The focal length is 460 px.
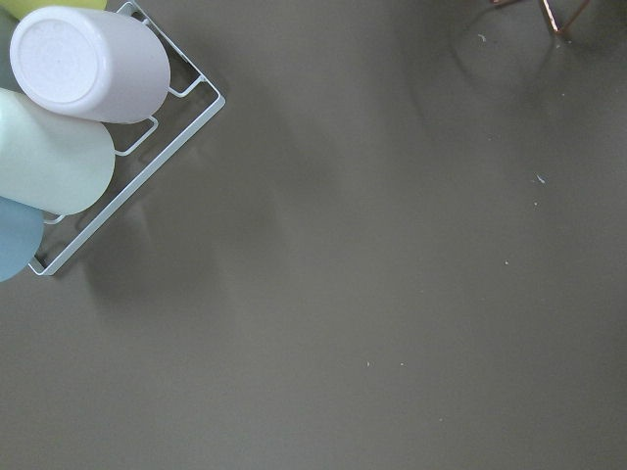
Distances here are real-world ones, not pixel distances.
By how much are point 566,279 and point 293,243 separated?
0.22m

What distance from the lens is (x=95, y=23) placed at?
252mm

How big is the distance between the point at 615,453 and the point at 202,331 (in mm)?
340

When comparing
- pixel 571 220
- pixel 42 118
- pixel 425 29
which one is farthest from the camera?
pixel 425 29

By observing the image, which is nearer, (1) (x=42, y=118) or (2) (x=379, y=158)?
(1) (x=42, y=118)

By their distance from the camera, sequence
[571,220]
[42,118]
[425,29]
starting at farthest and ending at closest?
[425,29]
[571,220]
[42,118]

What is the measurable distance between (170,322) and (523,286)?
29.6 cm

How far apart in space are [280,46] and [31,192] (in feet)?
0.77

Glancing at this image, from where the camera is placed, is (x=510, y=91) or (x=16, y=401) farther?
(x=16, y=401)

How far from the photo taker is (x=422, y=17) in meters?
0.39

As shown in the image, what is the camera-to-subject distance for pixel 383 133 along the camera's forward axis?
38.6 centimetres

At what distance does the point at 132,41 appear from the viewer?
279 mm

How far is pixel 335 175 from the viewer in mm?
388

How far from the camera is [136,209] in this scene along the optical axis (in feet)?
1.34

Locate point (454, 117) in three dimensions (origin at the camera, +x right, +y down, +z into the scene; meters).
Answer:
(0.116, -0.100, 0.379)

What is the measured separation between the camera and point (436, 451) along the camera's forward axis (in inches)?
14.21

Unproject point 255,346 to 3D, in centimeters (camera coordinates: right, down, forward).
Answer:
(-5.0, 9.2, 38.7)

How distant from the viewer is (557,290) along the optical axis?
358 millimetres

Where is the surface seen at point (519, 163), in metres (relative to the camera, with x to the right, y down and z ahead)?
(0.167, -0.061, 0.369)

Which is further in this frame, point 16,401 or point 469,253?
point 16,401

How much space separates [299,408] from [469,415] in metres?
0.14

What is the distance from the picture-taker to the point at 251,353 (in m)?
0.39

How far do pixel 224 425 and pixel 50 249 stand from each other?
224 millimetres
